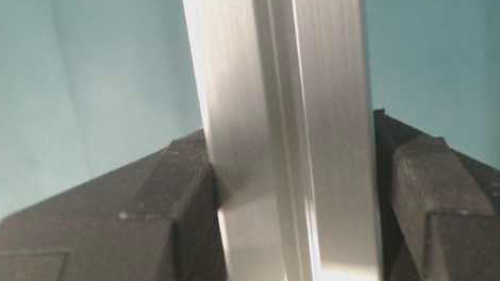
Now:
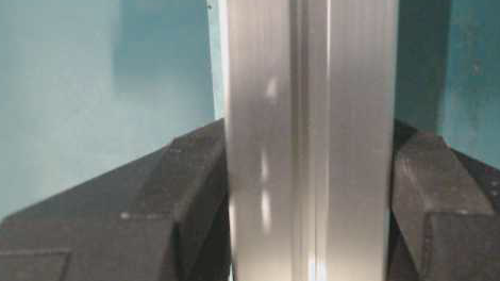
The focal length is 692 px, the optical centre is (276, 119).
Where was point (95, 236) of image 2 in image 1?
on the gripper
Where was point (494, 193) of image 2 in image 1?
on the gripper
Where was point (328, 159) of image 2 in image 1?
moved
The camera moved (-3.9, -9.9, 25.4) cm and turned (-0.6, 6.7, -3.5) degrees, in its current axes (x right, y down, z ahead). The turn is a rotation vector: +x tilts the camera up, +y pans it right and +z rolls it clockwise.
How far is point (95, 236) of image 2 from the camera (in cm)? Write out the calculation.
Match in image 1: it moves with the camera, so can't triangulate
Depth ≈ 8.5 cm
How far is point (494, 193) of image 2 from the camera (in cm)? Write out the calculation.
Match in image 1: it moves with the camera, so can't triangulate
Depth ≈ 10.0 cm
